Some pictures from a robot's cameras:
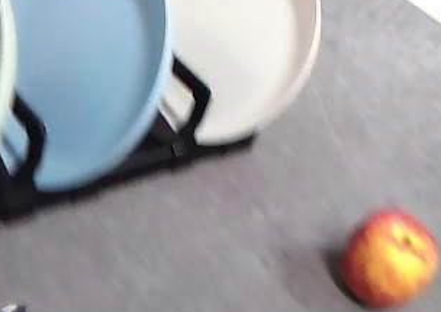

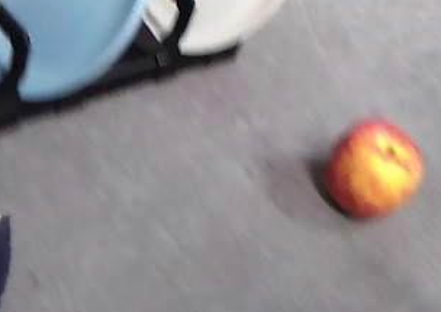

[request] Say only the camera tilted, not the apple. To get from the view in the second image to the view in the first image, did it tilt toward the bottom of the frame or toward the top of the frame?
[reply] toward the top of the frame
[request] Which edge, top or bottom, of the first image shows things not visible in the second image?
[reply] top
